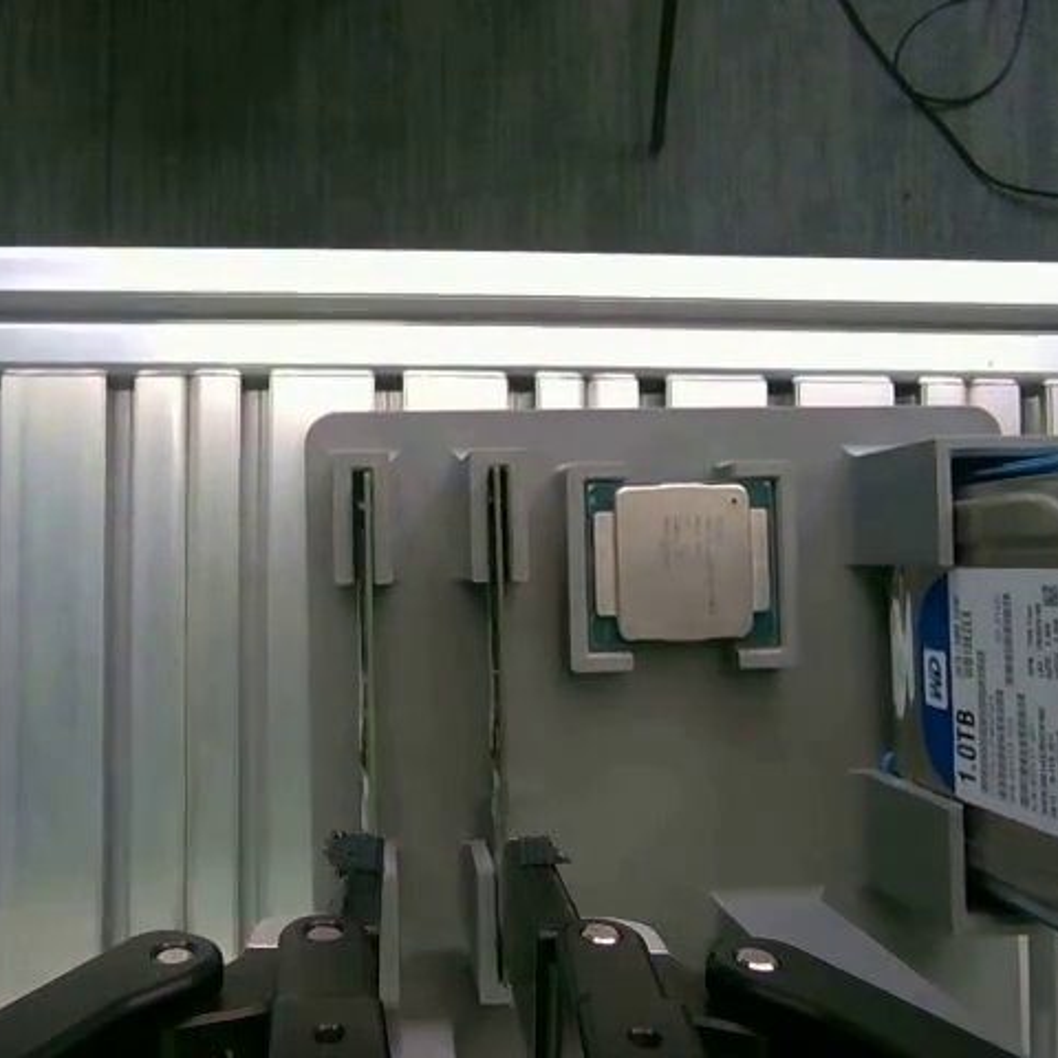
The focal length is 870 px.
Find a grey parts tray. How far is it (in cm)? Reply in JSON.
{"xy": [679, 765], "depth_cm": 25.1}
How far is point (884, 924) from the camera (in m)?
0.252
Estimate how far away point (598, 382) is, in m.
0.264
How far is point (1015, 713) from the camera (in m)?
0.200
